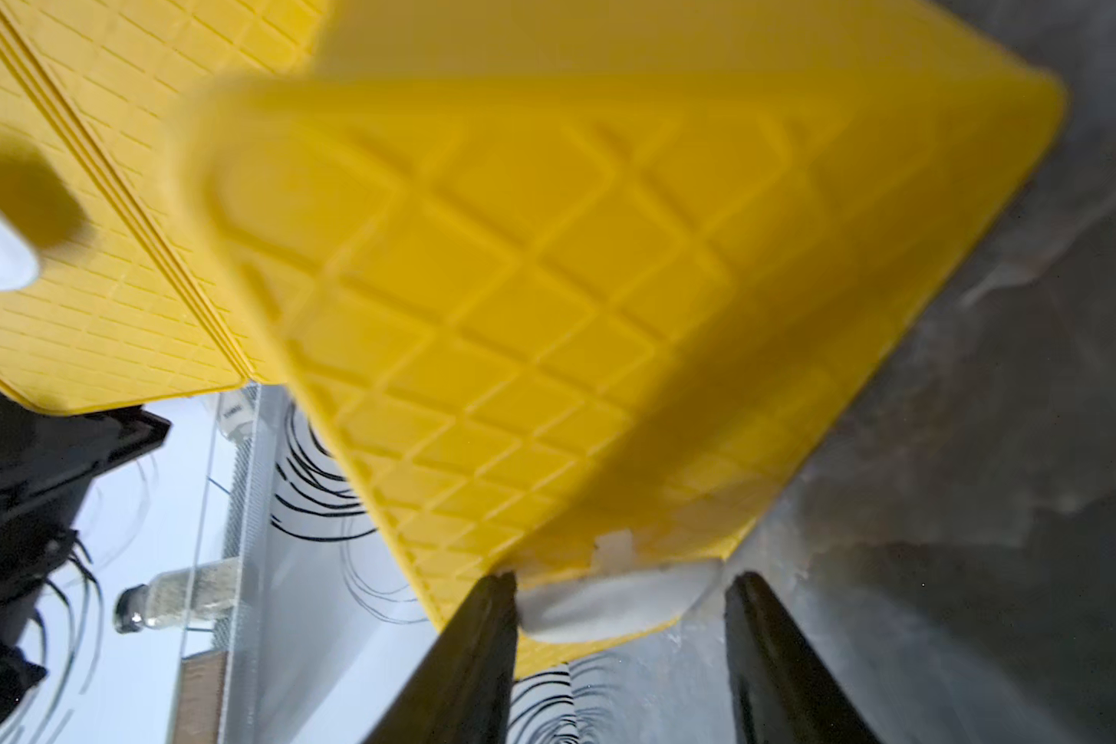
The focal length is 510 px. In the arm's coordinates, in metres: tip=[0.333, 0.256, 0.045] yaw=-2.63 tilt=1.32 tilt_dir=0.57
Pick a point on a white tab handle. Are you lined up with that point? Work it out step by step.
White tab handle: pixel (597, 612)
Where the gripper would land, going straight down: (622, 598)
Error right in the image ≈ -0.001 m
Error up in the image ≈ -0.004 m
Image right, in the arm's axes = (cos(yaw), sin(yaw)) = (cos(-2.63), sin(-2.63)) = (-0.872, -0.490)
Image up, in the arm's axes = (-sin(yaw), cos(yaw)) = (0.490, -0.872)
Move = error right × image right + error up × image up = -0.001 × (-0.872, -0.490) + (-0.004) × (0.490, -0.872) = (-0.001, 0.004) m
New position = tip + move = (0.333, 0.256) + (-0.001, 0.004) = (0.332, 0.260) m
Distance to move = √((-0.001)² + 0.004²) = 0.004 m
Lined up (within 0.02 m)? 0.004 < 0.02, so yes
